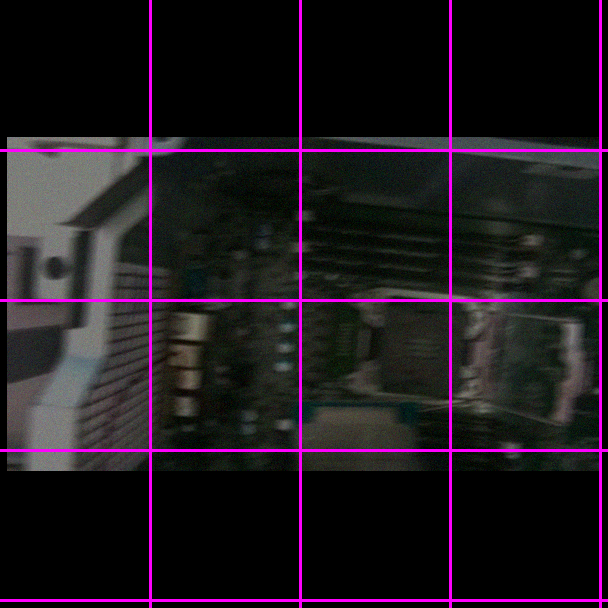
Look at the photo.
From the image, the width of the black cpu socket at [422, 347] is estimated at 6 cm.
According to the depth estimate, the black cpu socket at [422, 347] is 30 cm from the camera.
